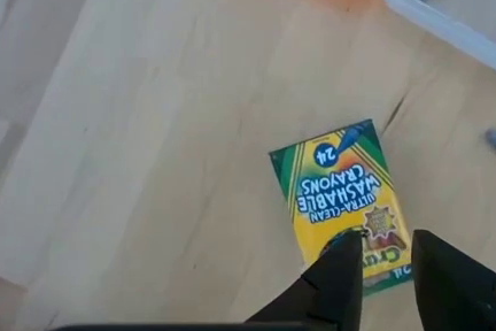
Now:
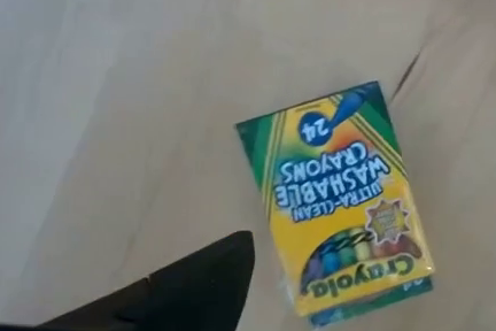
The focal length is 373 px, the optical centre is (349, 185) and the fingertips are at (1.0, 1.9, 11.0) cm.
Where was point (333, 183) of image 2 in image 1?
[339, 194]
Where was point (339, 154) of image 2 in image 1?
[343, 173]
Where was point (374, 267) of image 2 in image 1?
[370, 256]
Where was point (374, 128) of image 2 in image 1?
[369, 153]
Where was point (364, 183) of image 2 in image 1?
[362, 194]
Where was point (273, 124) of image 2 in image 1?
[296, 152]
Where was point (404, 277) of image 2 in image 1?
[393, 264]
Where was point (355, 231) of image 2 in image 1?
[356, 229]
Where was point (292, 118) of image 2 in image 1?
[309, 148]
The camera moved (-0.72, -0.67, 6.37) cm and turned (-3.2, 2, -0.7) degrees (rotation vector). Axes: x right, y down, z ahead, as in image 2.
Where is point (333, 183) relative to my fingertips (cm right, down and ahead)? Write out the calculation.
Match in image 1: (339, 194)
Lens distortion: small
Corrected for the turn = (339, 194) rotated by (3.2, -2, 0.7) degrees = (326, 173)
Parallax in y = 173 - 183 = -10 px
Pixels from centre = 173 - 185 = -12 px
Depth = (focal length * move down - pixels from centre * move ahead) / parallax = (373 * (-0.67) - (-12) * 6.37) / (-10) = (-249.91 - (-76.44)) / (-10) = -173.47 / (-10) = 17.3 cm
Right of the camera = (x - centre x) * depth / focal length = (333 - 349) * 17.3 / 373 = -0.7 cm
Down from the camera = (y - centre y) * depth / focal length = (183 - 185) * 17.3 / 373 = -0.1 cm
From the fingertips = (right, down, depth) - fingertips = (-0.7, -0.1, 17.3) - (1.0, 1.9, 11.0) = (-1.7, -2.0, 6.3) cm
If I closed now, would that point be between the fingertips? no
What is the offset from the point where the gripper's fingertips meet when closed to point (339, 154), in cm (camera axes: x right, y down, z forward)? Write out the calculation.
Match in image 1: (343, 173)
Lens distortion: small
Corrected for the turn = (343, 173) rotated by (3.2, -2, 0.7) degrees = (330, 152)
Parallax in x = 330 - 339 = -9 px, too small to triangulate
Estimated depth: about 17.3 cm
Right of the camera = (x - centre x) * depth / focal length = (339 - 349) * 17.3 / 373 = -0.5 cm
Down from the camera = (y - centre y) * depth / focal length = (154 - 185) * 17.3 / 373 = -1.4 cm
From the fingertips = (right, down, depth) - fingertips = (-0.5, -1.4, 17.3) - (1.0, 1.9, 11.0) = (-1.5, -3.3, 6.3) cm
If I closed now, would that point be between the fingertips? no
